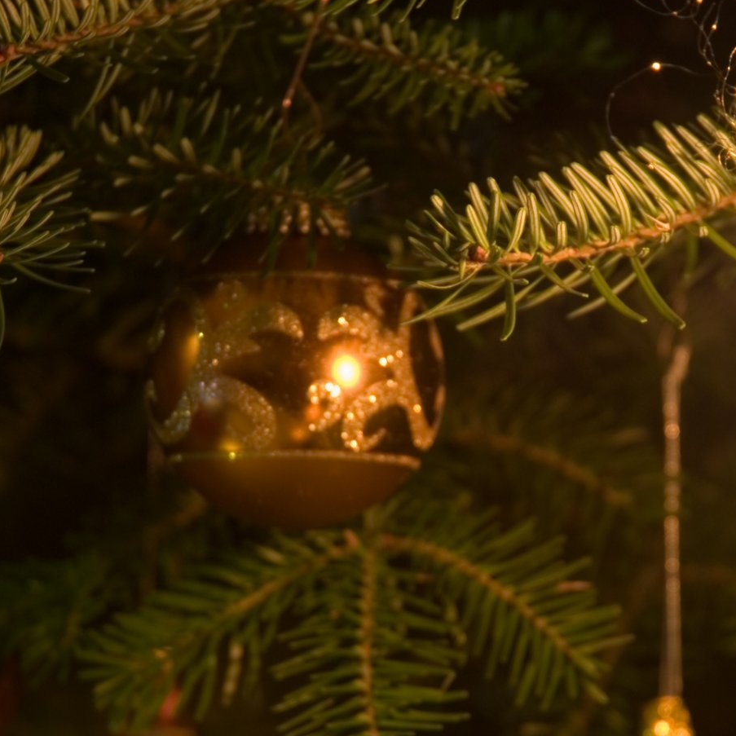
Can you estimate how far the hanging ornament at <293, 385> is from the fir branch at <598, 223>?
0.071 m
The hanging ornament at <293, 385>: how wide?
0.058 m
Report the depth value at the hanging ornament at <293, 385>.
0.395 m
